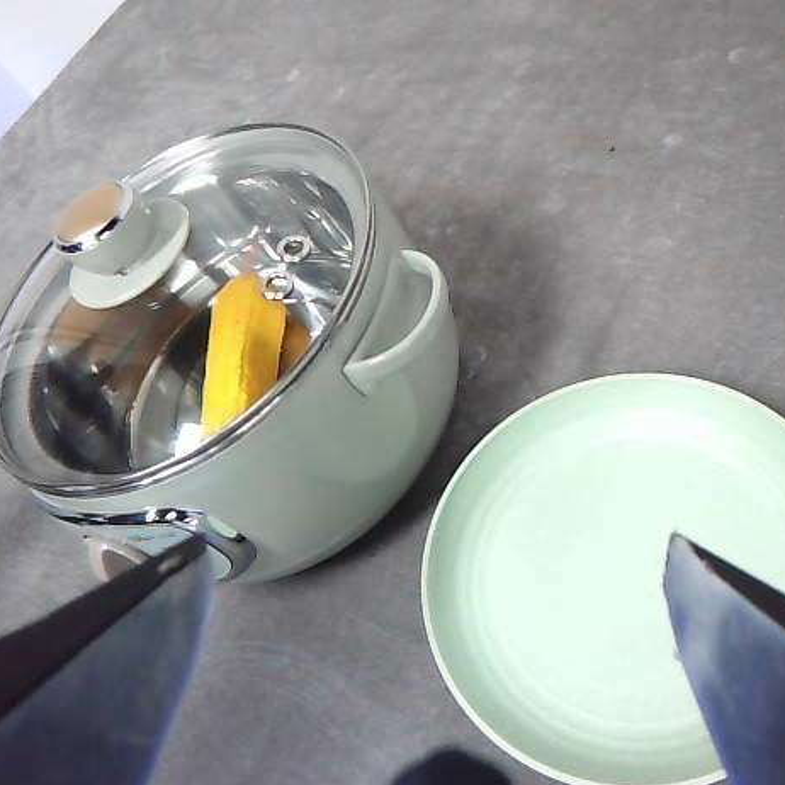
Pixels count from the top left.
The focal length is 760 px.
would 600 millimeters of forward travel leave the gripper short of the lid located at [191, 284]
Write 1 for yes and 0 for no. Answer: 0
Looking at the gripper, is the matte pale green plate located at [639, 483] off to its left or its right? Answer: Right
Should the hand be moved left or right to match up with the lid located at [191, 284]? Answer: Left
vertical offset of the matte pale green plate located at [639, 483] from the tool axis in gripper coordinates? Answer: 107 millimeters down
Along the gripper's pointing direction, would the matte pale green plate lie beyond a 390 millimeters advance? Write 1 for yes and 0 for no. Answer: 0
